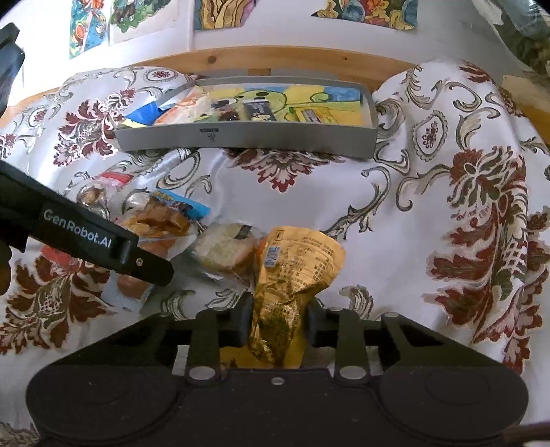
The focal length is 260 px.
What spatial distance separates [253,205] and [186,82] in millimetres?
395

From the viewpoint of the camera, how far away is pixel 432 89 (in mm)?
272

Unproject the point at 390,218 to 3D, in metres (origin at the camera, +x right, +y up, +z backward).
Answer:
(0.104, 0.017, -0.221)

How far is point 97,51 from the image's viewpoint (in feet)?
1.649

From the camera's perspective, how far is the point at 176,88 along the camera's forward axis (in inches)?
16.54

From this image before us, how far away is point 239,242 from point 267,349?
9.8cm

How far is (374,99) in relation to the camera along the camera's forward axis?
34.8 cm

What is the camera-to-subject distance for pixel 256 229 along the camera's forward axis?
20.5 centimetres

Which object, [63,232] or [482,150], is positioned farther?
[482,150]

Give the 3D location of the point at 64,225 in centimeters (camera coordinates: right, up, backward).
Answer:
(-8.4, 0.5, -7.5)

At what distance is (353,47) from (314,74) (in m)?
0.133

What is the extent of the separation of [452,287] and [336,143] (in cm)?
18.3

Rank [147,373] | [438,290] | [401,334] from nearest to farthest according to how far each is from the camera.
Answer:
[147,373] → [401,334] → [438,290]

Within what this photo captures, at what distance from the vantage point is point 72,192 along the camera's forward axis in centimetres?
25.7

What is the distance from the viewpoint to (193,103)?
34.1 cm

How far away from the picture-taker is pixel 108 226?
9.2cm

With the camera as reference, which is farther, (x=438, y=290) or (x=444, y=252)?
(x=444, y=252)

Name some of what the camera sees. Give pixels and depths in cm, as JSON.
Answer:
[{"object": "gold pouch", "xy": [292, 272], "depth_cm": 12.6}]
